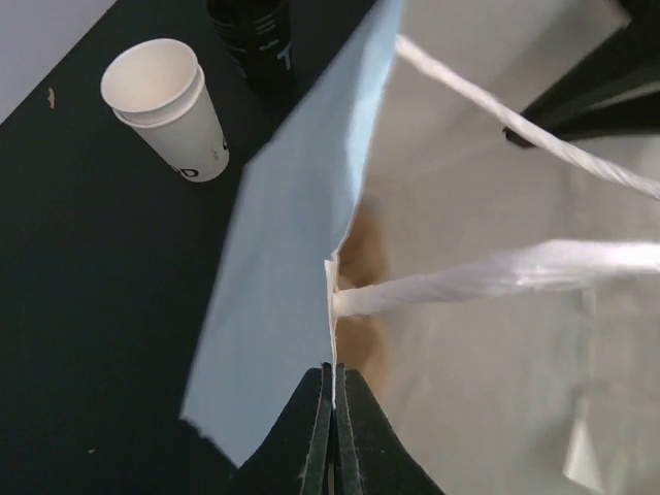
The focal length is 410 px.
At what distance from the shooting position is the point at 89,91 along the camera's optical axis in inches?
21.15

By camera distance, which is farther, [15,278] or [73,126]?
[73,126]

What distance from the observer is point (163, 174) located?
1.521ft

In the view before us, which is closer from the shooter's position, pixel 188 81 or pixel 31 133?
pixel 188 81

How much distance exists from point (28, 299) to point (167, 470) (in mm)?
238

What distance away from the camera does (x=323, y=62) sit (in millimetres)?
509

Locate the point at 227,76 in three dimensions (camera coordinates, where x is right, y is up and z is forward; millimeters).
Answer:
(-134, 222, 516)

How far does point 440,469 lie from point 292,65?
1.464ft

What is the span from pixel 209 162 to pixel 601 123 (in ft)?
1.187

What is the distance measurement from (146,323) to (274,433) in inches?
14.73

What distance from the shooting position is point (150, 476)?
1.101 ft

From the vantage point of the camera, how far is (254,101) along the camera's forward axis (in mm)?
494

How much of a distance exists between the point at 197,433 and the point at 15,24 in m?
0.577

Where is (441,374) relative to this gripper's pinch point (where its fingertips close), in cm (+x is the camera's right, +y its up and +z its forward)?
(8.1, -6.0, 20.5)

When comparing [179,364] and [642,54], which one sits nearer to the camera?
[642,54]

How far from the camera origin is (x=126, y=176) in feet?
1.536

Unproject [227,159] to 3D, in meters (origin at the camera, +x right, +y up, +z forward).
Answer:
(-0.118, 0.103, 0.456)

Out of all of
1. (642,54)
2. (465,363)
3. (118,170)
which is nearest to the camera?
(642,54)

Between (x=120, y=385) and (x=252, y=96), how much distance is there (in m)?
0.353

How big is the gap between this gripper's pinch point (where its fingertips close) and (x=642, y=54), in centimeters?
13.1

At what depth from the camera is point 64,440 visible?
355 mm

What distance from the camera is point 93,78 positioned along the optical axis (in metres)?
0.547

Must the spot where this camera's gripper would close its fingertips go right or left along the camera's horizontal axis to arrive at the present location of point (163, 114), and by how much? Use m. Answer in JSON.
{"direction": "left", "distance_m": 0.146}

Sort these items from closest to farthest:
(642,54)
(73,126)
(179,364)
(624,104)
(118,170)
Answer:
(642,54) → (624,104) → (179,364) → (118,170) → (73,126)

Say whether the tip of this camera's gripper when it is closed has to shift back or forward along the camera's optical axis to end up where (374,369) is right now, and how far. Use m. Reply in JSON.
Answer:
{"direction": "forward", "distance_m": 0.209}

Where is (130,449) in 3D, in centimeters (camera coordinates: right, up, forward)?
(-17.4, -17.2, 34.6)

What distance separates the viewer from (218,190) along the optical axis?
1.466 feet
